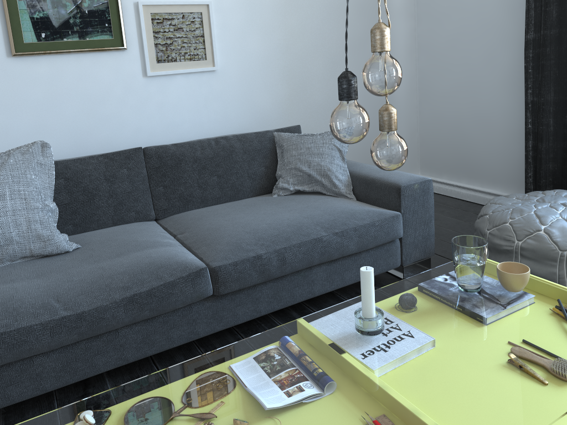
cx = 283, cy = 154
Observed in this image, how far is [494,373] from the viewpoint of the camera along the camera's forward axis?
967 centimetres

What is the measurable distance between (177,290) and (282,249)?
0.45 m

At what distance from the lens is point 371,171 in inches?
101

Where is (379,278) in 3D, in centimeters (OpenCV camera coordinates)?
(48, 62, 243)

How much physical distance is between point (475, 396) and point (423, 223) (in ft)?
29.6

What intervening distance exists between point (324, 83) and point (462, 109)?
39.9 inches

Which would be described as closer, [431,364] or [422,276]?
[431,364]

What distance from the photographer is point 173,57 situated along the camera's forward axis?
283cm

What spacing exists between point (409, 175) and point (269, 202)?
72 centimetres

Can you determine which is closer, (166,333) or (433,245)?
(166,333)

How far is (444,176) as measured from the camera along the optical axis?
372cm

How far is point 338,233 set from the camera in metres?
2.10

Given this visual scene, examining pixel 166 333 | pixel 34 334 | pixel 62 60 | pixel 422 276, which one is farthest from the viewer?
pixel 422 276

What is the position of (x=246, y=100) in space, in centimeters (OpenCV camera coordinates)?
(-24, -34, 309)

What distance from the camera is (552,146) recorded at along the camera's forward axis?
2779 millimetres

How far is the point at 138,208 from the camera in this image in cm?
239

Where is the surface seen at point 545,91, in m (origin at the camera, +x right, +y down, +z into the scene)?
(1.47, -0.36, 2.73)

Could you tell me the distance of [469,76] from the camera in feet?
11.1

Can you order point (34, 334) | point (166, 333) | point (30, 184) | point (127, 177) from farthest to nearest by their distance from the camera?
point (127, 177), point (30, 184), point (166, 333), point (34, 334)

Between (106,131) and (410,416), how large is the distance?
377 inches

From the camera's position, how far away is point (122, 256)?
1920 millimetres

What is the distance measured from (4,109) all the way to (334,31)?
2.08 meters
